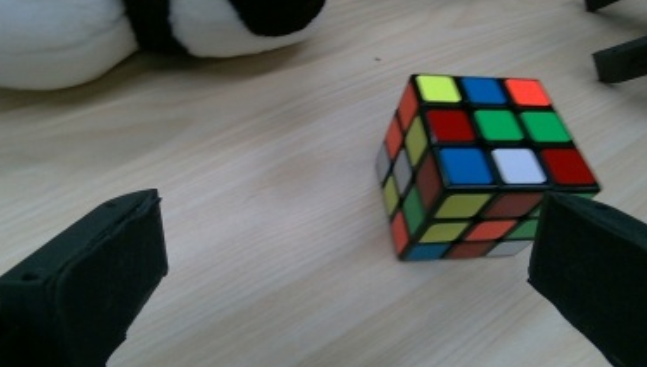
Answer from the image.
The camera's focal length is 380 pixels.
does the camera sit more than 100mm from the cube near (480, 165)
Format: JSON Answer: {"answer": true}
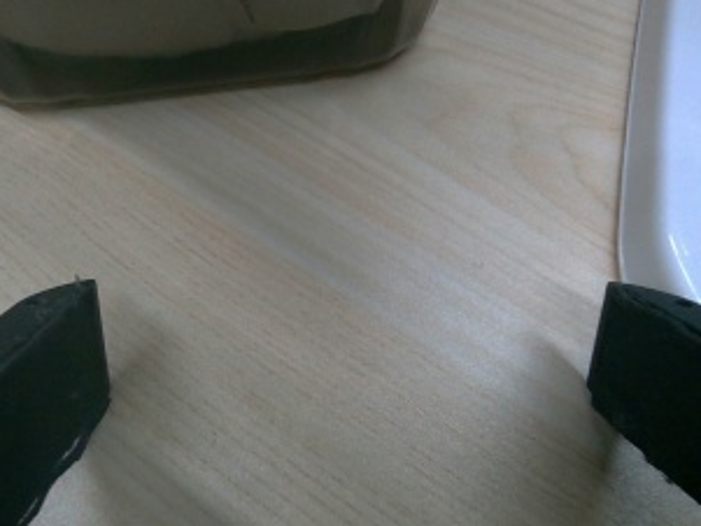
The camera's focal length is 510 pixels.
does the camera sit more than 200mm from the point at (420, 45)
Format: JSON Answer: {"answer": false}
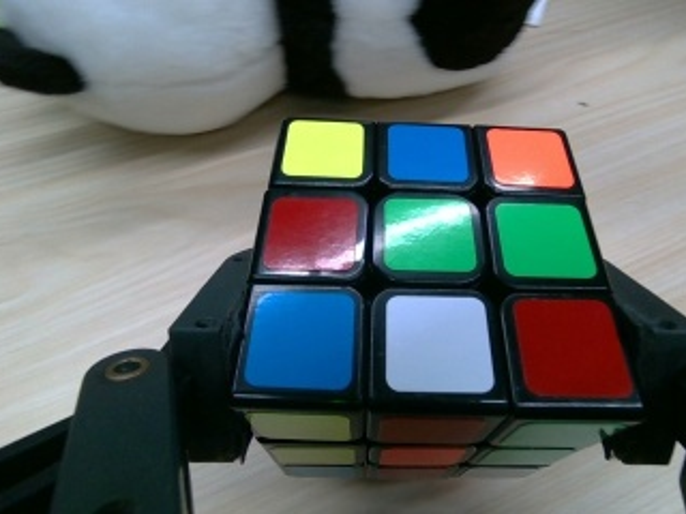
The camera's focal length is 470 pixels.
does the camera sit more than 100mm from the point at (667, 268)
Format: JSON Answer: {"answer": true}
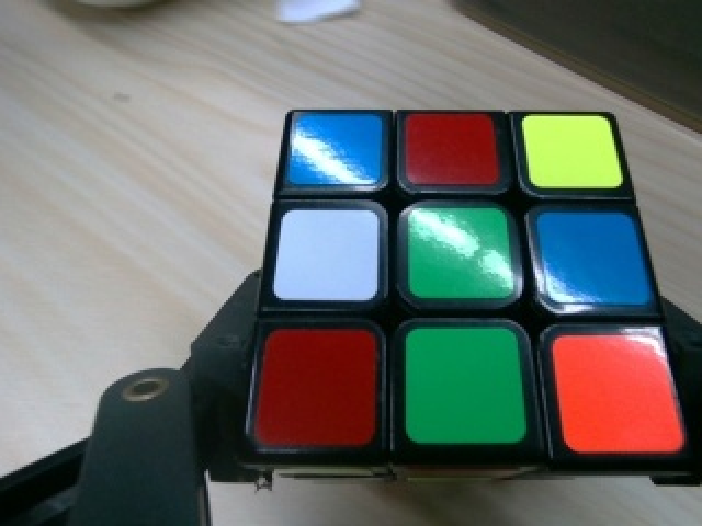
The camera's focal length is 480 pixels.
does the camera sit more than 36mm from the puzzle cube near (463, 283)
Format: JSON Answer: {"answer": true}
